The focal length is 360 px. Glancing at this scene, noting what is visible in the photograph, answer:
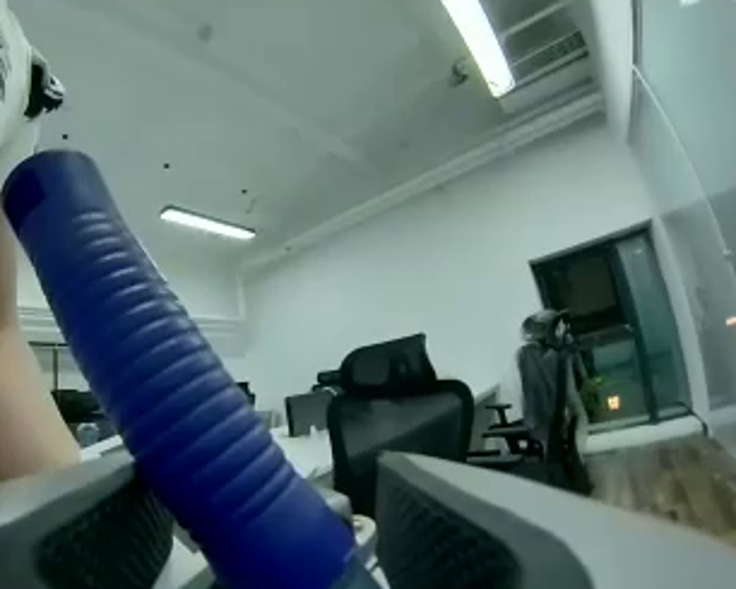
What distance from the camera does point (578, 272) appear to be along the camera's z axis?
3.424 metres

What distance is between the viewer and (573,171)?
330.0 centimetres

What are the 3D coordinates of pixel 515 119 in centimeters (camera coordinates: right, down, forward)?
(150.1, -166.5, 335.3)

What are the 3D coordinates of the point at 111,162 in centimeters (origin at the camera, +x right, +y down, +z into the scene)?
(-259.6, -139.1, 298.7)

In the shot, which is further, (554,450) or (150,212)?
(150,212)

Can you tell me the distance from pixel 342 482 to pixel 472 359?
9.119 ft

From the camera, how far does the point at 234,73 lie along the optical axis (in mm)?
2601

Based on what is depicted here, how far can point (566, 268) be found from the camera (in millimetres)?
3479

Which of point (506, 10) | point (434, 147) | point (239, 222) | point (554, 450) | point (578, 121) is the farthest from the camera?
point (239, 222)

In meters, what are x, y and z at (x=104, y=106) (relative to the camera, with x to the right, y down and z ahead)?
(-2.217, -1.665, 2.368)

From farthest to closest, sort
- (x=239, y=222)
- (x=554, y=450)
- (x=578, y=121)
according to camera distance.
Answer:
(x=239, y=222)
(x=578, y=121)
(x=554, y=450)

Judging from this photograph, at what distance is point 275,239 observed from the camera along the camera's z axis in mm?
5088

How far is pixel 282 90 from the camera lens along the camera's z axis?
9.688ft

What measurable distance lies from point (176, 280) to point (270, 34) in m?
3.380

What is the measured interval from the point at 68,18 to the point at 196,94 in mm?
1234

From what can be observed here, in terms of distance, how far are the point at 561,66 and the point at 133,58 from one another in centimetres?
358.4

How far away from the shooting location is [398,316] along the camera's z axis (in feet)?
13.619

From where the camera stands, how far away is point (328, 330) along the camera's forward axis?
4.593 m

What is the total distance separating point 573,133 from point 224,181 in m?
3.731

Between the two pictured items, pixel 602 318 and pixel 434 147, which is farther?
pixel 434 147

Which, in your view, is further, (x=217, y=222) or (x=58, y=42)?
(x=217, y=222)

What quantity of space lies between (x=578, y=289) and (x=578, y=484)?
94.94 inches

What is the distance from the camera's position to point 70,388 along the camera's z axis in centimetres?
327.1
